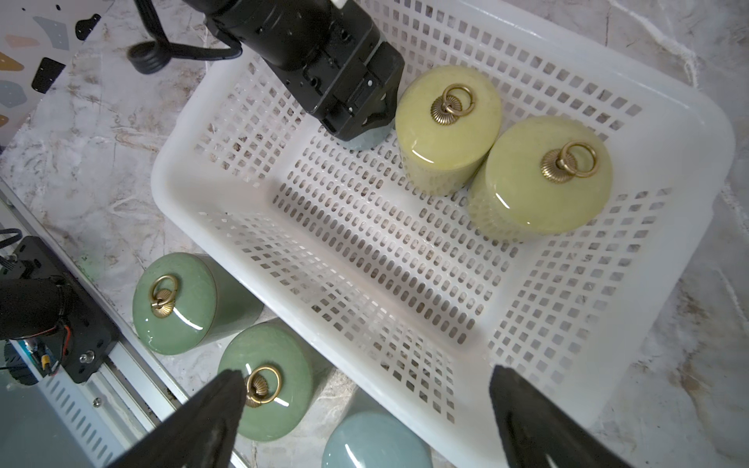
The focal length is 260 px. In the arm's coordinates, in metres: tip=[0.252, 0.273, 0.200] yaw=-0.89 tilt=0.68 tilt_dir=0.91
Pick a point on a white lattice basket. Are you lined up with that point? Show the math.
White lattice basket: at (419, 303)
Where the gripper would land, going straight down: (399, 326)
Offset right in the picture ~ 0.019 m
Offset up in the picture ~ 0.018 m
Picture right, in the arm's axes = (cos(yaw), sin(yaw)) = (cos(-0.89), sin(-0.89)) = (0.629, -0.777)
Picture up, in the arm's axes = (-sin(yaw), cos(yaw)) = (0.777, 0.629)
Move = offset right * picture right + offset up * picture up = 0.019 * (0.629, -0.777) + 0.018 * (0.777, 0.629) = (0.026, -0.003) m
Target = tip + move = (0.252, 0.273) + (0.026, -0.003) = (0.278, 0.270) m
Distance to move = sqrt(0.026**2 + (-0.003)**2) = 0.026 m
Lined up (within 0.02 m)? 0.026 >= 0.02, so no
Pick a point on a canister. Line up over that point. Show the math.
Canister: at (448, 114)
Where the gripper would land, going straight down: (399, 326)
Offset right in the picture ~ 0.043 m
Offset up in the picture ~ 0.148 m
Picture right, in the arm's axes = (cos(yaw), sin(yaw)) = (cos(-0.89), sin(-0.89)) = (0.629, -0.777)
Picture up, in the arm's axes = (-sin(yaw), cos(yaw)) = (0.777, 0.629)
Move = offset right * picture right + offset up * picture up = 0.043 * (0.629, -0.777) + 0.148 * (0.777, 0.629) = (0.142, 0.060) m
Target = tip + move = (0.252, 0.273) + (0.142, 0.060) = (0.394, 0.333) m
Distance to move = sqrt(0.142**2 + 0.060**2) = 0.154 m
Lined up already (within 0.02 m)? 0.154 >= 0.02, so no
